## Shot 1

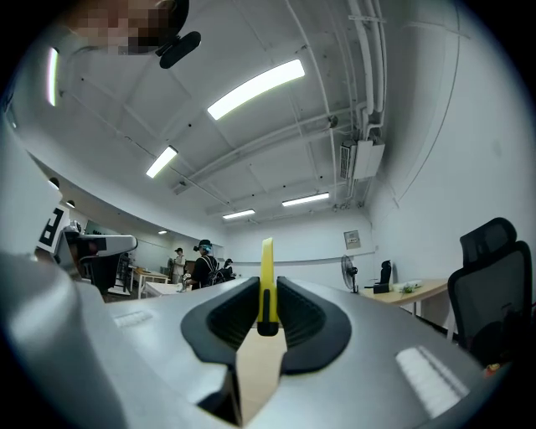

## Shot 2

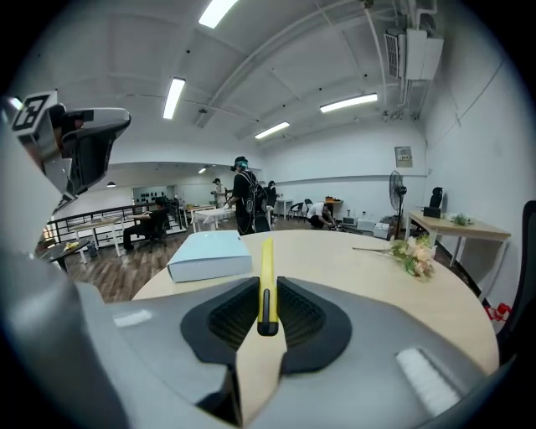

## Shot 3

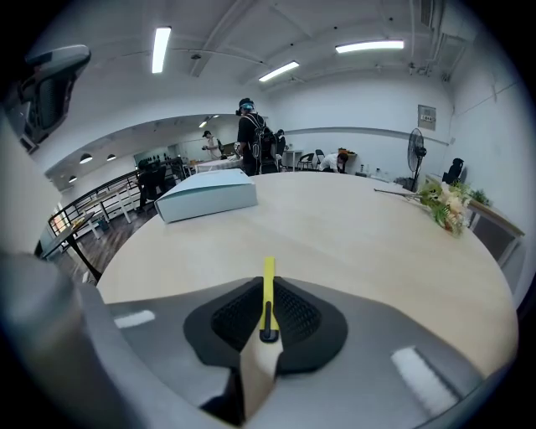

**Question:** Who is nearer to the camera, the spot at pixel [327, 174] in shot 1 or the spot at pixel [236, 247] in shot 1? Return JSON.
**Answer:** {"result": "spot at pixel [327, 174] in shot 1"}

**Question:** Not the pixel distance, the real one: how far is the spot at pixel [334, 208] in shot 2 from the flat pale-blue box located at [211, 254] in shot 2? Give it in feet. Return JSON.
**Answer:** {"result_ft": 14.8}

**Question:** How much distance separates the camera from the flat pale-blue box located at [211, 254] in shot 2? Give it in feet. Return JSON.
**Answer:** {"result_ft": 1.2}

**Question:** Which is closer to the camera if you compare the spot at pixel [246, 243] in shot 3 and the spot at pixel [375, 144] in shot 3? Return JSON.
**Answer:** {"result": "spot at pixel [246, 243] in shot 3"}

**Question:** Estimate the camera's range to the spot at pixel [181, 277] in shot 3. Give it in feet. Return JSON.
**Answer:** {"result_ft": 0.5}

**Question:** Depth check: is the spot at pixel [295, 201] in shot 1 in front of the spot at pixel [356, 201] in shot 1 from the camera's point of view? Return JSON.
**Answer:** {"result": true}

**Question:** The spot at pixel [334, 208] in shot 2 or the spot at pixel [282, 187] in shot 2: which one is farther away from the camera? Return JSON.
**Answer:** {"result": "spot at pixel [282, 187] in shot 2"}

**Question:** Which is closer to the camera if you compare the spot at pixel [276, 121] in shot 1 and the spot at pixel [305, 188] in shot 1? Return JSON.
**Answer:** {"result": "spot at pixel [276, 121] in shot 1"}

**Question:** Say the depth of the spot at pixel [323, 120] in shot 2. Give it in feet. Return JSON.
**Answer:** {"result_ft": 10.6}

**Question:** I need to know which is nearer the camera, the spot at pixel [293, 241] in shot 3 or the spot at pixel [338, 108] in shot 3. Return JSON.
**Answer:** {"result": "spot at pixel [293, 241] in shot 3"}

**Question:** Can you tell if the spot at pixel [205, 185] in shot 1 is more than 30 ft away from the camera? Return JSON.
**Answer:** {"result": false}

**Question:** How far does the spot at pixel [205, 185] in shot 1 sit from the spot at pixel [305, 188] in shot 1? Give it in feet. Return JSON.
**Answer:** {"result_ft": 10.0}

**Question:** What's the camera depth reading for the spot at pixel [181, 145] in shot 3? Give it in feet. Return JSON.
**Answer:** {"result_ft": 16.8}

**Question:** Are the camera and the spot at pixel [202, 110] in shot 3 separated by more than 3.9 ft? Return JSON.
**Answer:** {"result": true}

